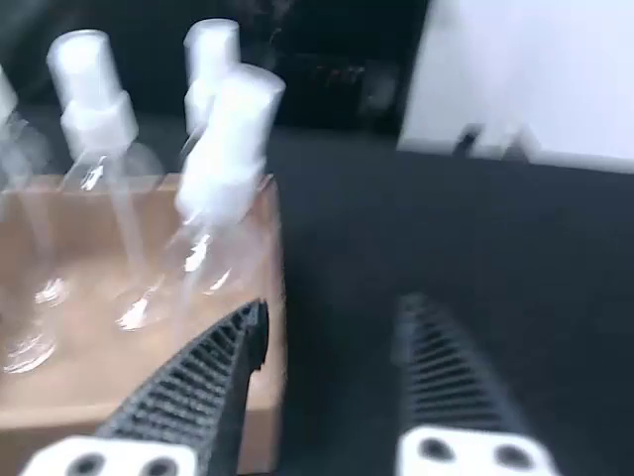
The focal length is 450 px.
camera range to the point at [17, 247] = 11 in
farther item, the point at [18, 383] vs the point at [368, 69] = the point at [368, 69]
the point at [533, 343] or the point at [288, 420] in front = the point at [288, 420]
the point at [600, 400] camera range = 9 in
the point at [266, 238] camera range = 10 in
